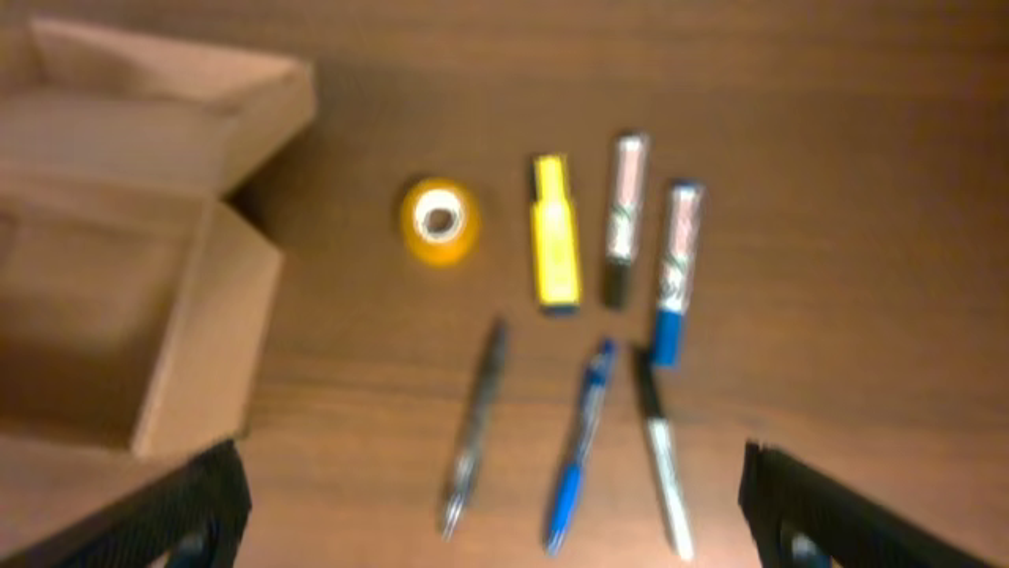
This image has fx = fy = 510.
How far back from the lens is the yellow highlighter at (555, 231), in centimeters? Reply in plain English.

The yellow highlighter at (555, 231) sits about 36.5 cm away.

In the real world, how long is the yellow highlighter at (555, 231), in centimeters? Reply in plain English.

That's around 11.6 cm.

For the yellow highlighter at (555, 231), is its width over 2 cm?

yep

